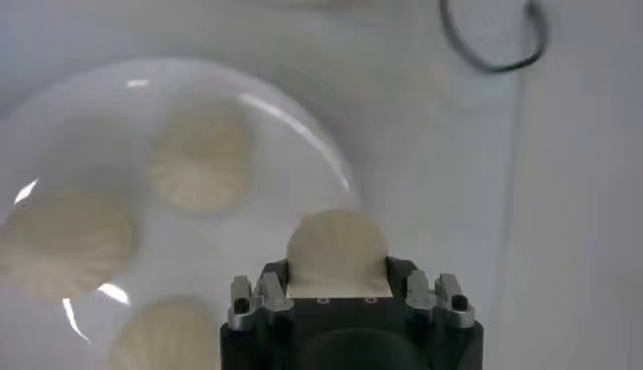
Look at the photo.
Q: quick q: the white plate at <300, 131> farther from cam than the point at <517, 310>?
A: no
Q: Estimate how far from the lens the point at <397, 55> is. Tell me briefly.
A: Depth: 0.357 meters.
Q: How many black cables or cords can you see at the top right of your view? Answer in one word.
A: One
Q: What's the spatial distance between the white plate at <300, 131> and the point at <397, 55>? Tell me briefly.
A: About 0.146 meters.
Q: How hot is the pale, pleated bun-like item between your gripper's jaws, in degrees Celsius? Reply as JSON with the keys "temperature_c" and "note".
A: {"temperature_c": null, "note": "The temperature can't be told from a photo."}
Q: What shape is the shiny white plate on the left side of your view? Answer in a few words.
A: Round, like a disc
